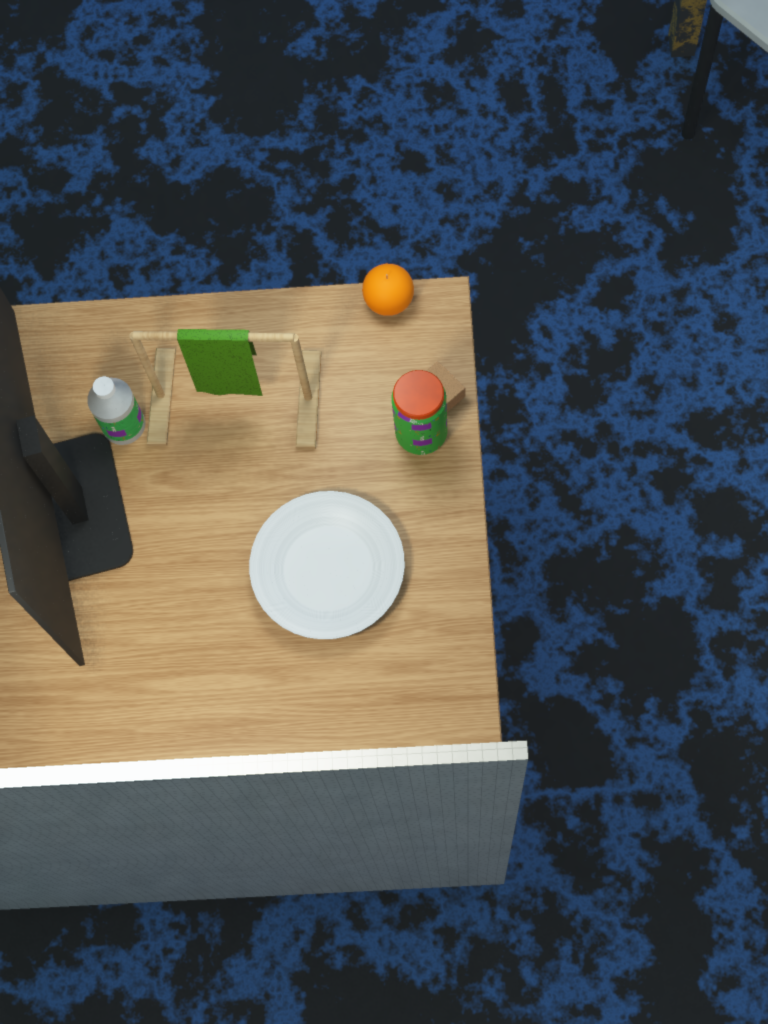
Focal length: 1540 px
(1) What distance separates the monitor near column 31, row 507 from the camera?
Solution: about 6.6 feet
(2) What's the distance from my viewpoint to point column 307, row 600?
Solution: about 7.4 feet
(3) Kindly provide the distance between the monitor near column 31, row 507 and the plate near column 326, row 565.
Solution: about 1.5 feet
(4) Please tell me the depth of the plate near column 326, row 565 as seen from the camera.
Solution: about 7.4 feet
